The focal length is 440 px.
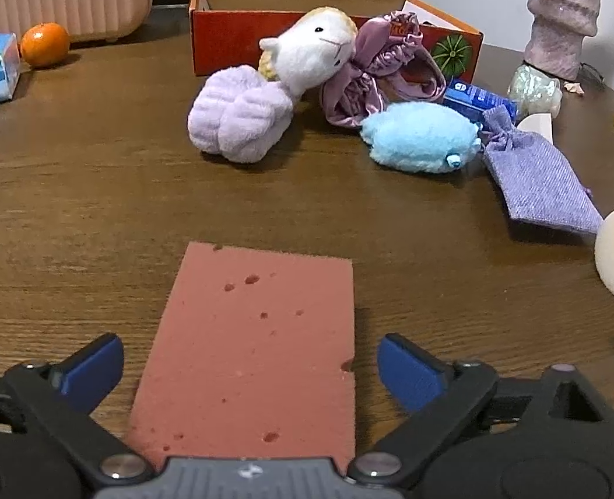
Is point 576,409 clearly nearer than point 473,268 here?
Yes

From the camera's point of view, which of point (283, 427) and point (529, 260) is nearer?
point (283, 427)

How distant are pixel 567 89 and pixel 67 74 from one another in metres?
0.715

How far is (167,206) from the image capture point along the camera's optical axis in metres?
0.249

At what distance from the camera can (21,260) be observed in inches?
7.95

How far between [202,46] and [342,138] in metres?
0.183

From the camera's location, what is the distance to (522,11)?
95.9 cm

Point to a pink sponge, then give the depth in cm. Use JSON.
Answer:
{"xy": [255, 337], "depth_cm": 14.9}

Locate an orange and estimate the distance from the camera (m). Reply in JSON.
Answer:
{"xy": [45, 42], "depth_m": 0.407}

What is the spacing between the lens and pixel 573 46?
0.596 m

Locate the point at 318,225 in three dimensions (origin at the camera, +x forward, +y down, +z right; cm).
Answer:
(25.2, -1.4, 0.6)

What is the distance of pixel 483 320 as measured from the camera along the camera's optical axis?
0.689ft

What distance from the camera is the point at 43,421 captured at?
0.065 m

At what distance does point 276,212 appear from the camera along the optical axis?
0.257 meters

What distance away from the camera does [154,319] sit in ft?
0.616

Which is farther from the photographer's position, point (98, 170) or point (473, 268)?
point (98, 170)

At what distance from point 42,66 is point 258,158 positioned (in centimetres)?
36.0

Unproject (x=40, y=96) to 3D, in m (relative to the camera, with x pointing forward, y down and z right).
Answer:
(0.365, -0.156, -0.268)

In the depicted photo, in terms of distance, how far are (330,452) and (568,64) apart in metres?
0.775
